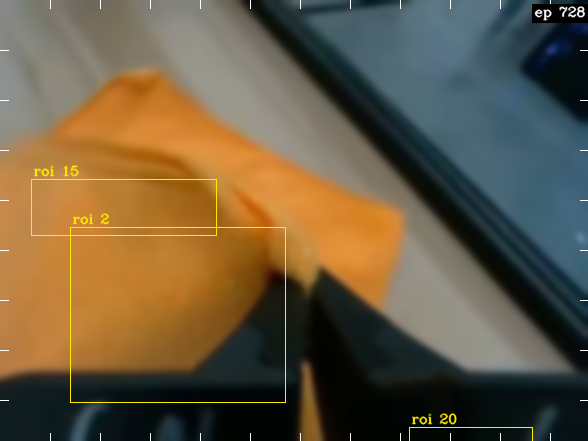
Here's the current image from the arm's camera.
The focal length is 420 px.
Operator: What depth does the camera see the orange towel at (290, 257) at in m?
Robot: I'd estimate 0.10m.
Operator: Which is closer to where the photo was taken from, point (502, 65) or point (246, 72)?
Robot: That would be point (246, 72).
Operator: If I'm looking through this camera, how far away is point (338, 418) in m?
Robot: About 0.08m from the camera.
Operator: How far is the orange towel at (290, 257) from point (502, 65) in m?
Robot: About 2.56m apart.
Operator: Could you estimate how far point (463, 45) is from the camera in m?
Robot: That's 2.27m.
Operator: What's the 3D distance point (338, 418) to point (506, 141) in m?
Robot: The distance is about 2.03m.
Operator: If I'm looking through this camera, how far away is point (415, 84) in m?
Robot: Point (415, 84) sits about 1.89m away.
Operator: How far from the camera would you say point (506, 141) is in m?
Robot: The depth is 1.86m.
